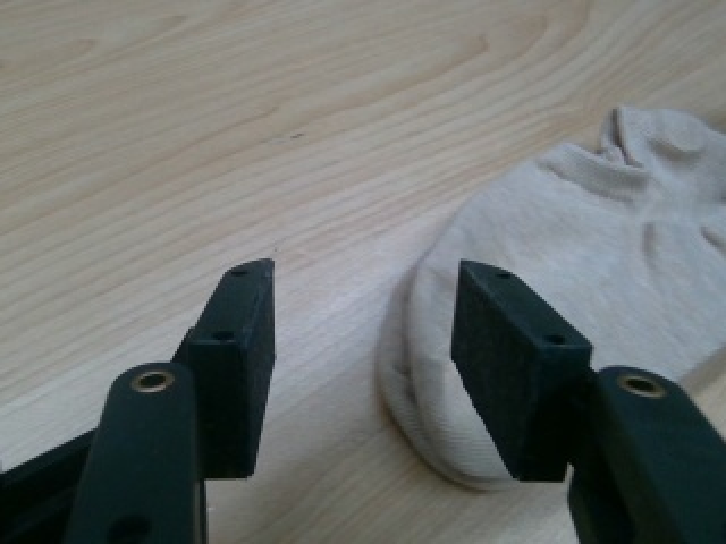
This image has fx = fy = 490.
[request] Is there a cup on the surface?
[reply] No, there isn't.
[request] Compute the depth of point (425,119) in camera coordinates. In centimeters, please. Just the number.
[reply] 22.8
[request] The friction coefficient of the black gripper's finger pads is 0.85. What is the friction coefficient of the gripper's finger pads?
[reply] The friction coefficient of the finger pads is 0.85.
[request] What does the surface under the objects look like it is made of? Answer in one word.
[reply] Wood
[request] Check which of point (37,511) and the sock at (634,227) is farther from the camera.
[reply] sock at (634,227)
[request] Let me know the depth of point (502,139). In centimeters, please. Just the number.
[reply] 22.5
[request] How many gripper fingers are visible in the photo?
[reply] There are two gripper fingers visible.
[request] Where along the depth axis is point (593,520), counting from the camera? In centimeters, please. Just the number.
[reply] 6.7
